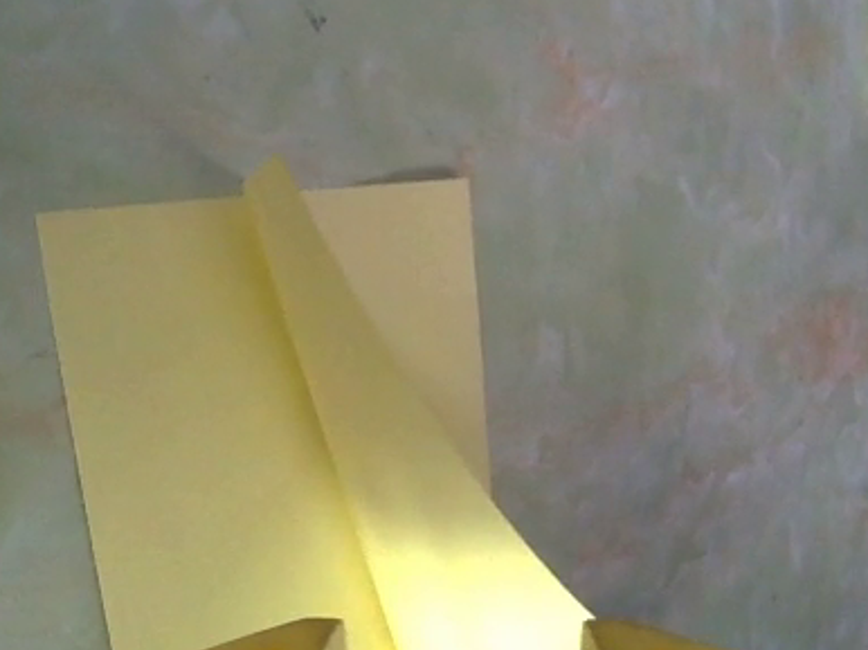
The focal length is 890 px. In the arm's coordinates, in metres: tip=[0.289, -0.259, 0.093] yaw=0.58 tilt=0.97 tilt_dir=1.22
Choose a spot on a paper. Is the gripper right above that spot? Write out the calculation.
Paper: pixel (219, 522)
Where the gripper would land: (106, 507)
Gap right in the image ~ 0.023 m
Gap up in the image ~ -0.005 m
Image right, in the arm's axes = (cos(yaw), sin(yaw)) = (cos(0.58), sin(0.58)) = (0.836, 0.548)
Image up, in the arm's axes = (-sin(yaw), cos(yaw)) = (-0.548, 0.836)
Move = gap right * image right + gap up * image up = 0.023 * (0.836, 0.548) + (-0.005) * (-0.548, 0.836) = (0.022, 0.008) m
New position = tip + move = (0.289, -0.259) + (0.022, 0.008) = (0.311, -0.251) m
Distance to move = sqrt(0.022**2 + 0.008**2) = 0.023 m
Lined up (within 0.02 m)? 0.023 >= 0.02, so no
